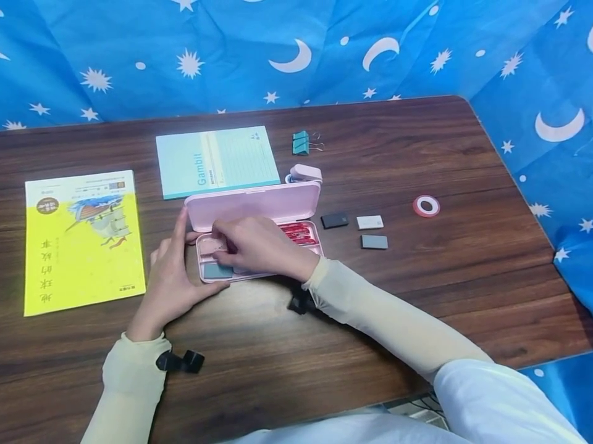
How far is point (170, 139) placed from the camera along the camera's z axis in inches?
21.27

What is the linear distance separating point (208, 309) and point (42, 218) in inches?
12.41

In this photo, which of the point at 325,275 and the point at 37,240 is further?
the point at 37,240

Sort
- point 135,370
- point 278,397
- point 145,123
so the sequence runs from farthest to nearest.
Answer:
point 145,123 → point 278,397 → point 135,370

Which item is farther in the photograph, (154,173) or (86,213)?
(154,173)

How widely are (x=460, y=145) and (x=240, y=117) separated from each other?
464mm

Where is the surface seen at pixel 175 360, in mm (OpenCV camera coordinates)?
(-158, 203, 376)

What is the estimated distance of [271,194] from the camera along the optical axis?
1.477 ft

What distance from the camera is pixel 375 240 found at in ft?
1.732

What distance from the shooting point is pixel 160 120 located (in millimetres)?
571

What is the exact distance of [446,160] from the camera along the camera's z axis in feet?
2.084

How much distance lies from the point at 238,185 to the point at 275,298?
227 mm

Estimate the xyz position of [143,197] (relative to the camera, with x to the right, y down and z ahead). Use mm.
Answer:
(-263, -47, 490)

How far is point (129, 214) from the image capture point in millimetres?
469

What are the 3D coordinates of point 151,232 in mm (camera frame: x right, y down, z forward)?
(-242, 20, 476)

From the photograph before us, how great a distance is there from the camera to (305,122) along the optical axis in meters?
0.612

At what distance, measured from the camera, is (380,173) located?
0.592m

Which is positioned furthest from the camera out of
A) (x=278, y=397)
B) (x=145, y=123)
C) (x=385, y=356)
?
(x=145, y=123)

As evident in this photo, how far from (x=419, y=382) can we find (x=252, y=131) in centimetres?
55.4

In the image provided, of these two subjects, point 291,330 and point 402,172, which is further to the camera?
point 402,172

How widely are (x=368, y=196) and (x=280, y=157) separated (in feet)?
0.602

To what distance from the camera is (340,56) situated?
0.516 metres

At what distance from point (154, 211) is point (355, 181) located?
0.368 m
